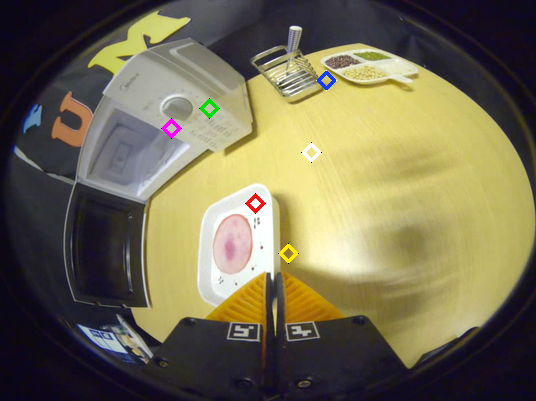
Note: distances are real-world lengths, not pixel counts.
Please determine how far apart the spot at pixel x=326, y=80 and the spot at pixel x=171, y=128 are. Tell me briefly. About 0.278 m.
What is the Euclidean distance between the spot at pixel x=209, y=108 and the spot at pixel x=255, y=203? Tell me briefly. About 0.160 m, straight-line.
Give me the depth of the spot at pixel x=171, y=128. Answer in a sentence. It's roughly 0.217 m from the lens.
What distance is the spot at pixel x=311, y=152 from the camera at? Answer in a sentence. It's roughly 0.216 m from the lens.
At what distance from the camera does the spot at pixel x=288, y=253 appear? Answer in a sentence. The spot at pixel x=288, y=253 sits about 0.191 m away.
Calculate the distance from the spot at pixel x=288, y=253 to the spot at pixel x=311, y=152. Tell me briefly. ~0.142 m
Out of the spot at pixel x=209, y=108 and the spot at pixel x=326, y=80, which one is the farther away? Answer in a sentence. The spot at pixel x=326, y=80 sits farther back.
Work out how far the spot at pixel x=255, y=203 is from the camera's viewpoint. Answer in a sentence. It's about 0.208 m away.
